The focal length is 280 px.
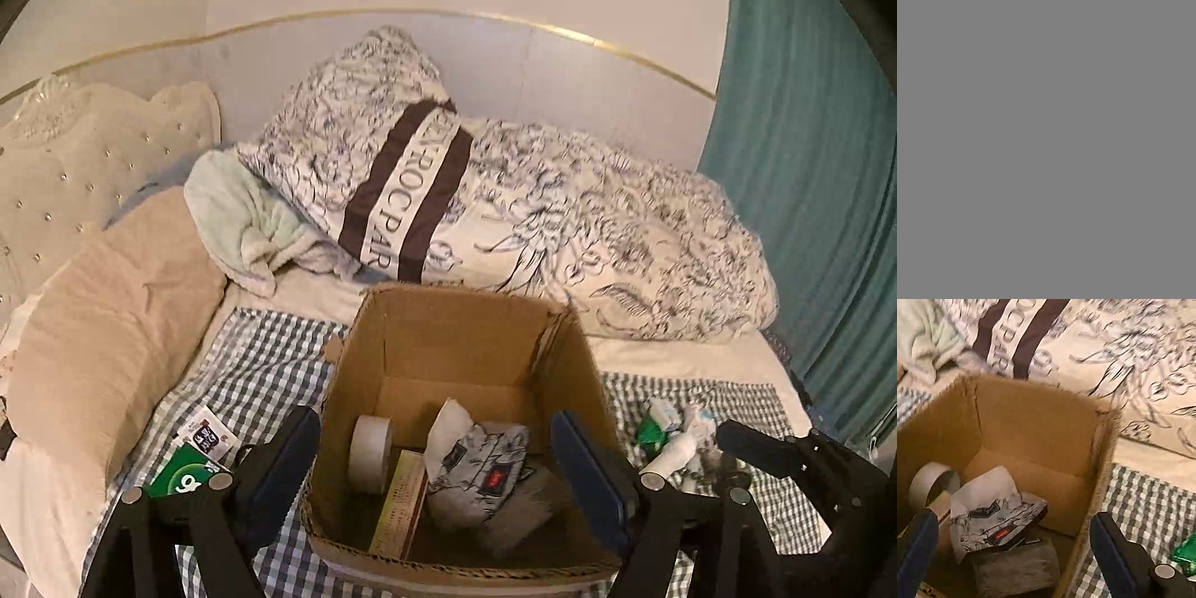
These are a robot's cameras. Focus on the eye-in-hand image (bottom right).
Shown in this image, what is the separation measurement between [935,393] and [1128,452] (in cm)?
43.4

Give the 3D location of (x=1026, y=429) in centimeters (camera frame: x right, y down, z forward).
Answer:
(-2.8, -2.8, 40.8)

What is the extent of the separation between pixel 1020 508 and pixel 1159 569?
0.887 ft

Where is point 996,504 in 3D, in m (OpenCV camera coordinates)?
(-0.061, 0.070, 0.341)

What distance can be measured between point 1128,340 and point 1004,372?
0.239m

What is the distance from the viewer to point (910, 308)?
577 mm

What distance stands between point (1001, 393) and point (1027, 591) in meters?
0.258

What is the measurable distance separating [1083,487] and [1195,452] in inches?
8.86

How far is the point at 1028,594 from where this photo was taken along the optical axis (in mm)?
303

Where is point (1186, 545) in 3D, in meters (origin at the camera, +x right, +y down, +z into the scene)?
(0.193, 0.130, 0.330)

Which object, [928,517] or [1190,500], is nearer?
[928,517]

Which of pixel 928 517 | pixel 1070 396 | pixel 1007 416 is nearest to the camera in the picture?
pixel 928 517

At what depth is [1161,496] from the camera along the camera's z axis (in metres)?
0.420

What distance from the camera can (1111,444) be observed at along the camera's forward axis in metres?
0.291

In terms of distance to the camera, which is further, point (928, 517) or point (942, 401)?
point (942, 401)

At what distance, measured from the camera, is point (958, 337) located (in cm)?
58.3

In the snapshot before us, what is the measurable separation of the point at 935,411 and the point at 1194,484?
43.4cm

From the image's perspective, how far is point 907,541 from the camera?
0.087m

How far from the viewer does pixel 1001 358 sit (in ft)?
1.657

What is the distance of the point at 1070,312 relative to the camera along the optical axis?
457 mm

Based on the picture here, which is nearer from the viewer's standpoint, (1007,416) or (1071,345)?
(1007,416)

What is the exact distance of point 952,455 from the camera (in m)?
0.401

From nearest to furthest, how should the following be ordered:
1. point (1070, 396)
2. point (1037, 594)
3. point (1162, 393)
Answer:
point (1037, 594), point (1070, 396), point (1162, 393)
